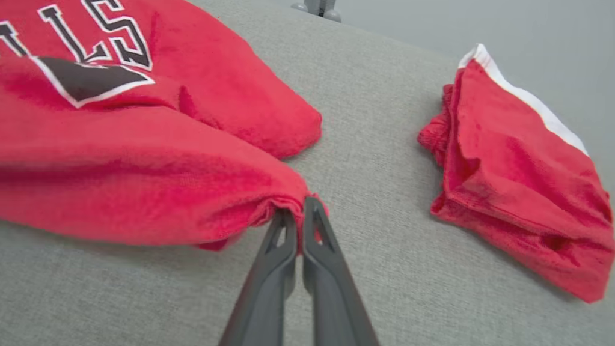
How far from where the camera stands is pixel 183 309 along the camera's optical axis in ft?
0.526

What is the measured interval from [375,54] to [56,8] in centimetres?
28.7

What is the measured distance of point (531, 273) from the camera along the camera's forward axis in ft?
0.690

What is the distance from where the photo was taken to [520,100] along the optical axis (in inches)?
9.82

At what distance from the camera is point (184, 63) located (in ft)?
0.647

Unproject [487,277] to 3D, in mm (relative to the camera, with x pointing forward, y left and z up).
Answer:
(201, -118, -69)

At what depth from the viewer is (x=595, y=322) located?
0.201 metres

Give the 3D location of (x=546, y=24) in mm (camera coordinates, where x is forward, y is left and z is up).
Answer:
(539, -444, 275)

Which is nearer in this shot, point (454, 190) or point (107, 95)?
point (107, 95)

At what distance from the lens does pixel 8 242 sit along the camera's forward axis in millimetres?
161

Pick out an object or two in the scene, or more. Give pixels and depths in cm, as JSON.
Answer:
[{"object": "jersey", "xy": [91, 139], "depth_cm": 12.3}, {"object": "folded red garment", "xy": [517, 176], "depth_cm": 21.0}]

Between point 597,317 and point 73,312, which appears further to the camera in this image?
point 597,317

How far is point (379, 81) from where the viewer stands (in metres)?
0.297

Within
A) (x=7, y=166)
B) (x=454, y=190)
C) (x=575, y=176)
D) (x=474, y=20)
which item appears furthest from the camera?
(x=474, y=20)

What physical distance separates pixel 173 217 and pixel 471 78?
240 mm

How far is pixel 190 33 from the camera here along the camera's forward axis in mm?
204

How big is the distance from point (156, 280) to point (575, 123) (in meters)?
0.445

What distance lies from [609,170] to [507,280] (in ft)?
0.701
